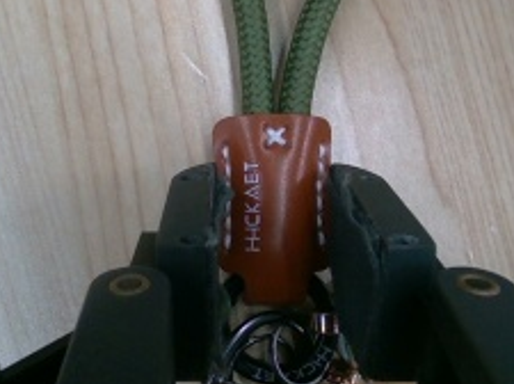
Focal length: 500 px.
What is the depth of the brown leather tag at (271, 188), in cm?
8.9
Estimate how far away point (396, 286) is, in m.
0.07
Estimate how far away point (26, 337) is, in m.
0.11
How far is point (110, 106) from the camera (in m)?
0.11
